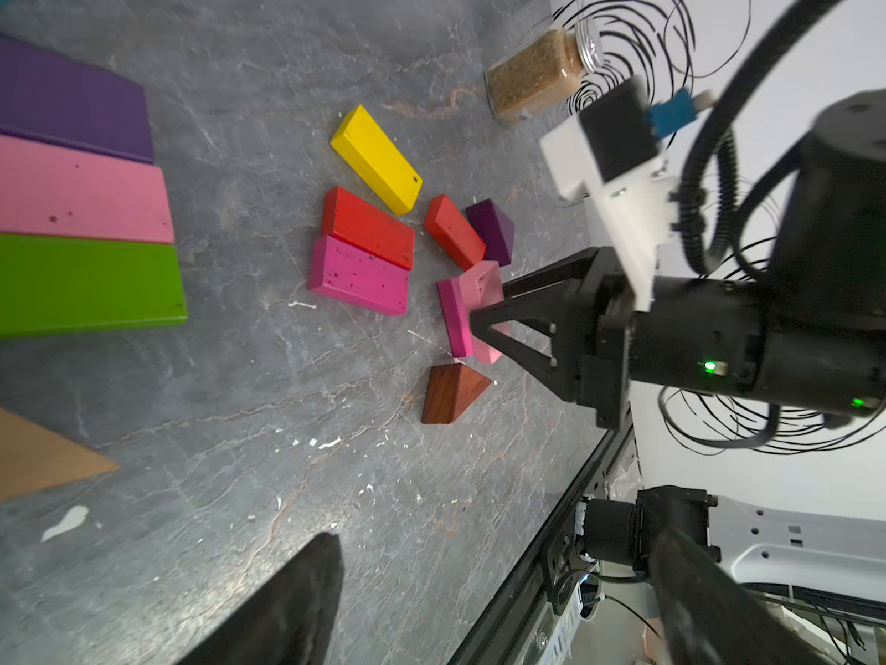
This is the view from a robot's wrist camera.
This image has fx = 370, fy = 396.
Operator: what's the side-to-side gap from the fingers to the slab seen at x=53, y=100
1: 0.150m to the left
2: 0.150m to the right
Robot: 1
Operator: what's the side-to-side gap from the fingers to the rectangle seen at x=53, y=287
1: 0.144m to the left
2: 0.144m to the right
Robot: 1
Operator: what's the side-to-side gap from the fingers to the yellow brick
1: 0.084m to the left
2: 0.084m to the right
Robot: 1
Operator: In the approach direction, what's the distance between the fingertips and the yellow brick?
1: 0.198m
2: 0.425m
Robot: 1
Operator: Depth estimate for the rectangle seen at x=53, y=287, please.
1: 0.173m
2: 0.121m
3: 0.085m
Robot: 2
